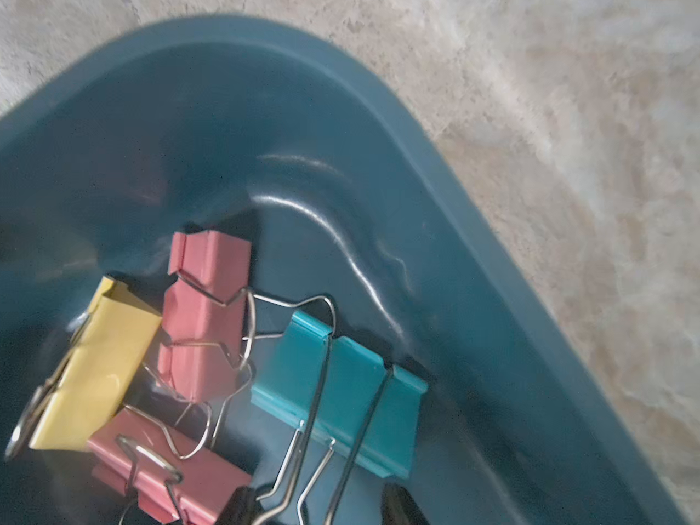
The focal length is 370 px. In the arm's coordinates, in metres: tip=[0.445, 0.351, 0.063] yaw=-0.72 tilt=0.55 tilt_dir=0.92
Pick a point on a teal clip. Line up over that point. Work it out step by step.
Teal clip: pixel (338, 393)
Going straight down, the gripper lands at: (325, 452)
Offset right in the image ≈ 0.005 m
Offset up in the image ≈ 0.022 m
Image right, in the arm's axes = (cos(yaw), sin(yaw)) = (cos(-0.72), sin(-0.72)) = (0.752, -0.659)
Image up, in the arm's axes = (-sin(yaw), cos(yaw)) = (0.659, 0.752)
Move = offset right · image right + offset up · image up = 0.005 · (0.752, -0.659) + 0.022 · (0.659, 0.752) = (0.018, 0.013) m
Goal = tip + move = (0.445, 0.351) + (0.018, 0.013) = (0.463, 0.364) m
Distance to move = √(0.018² + 0.013²) = 0.022 m
Already lined up (within 0.02 m)? 0.022 ≥ 0.02, so no
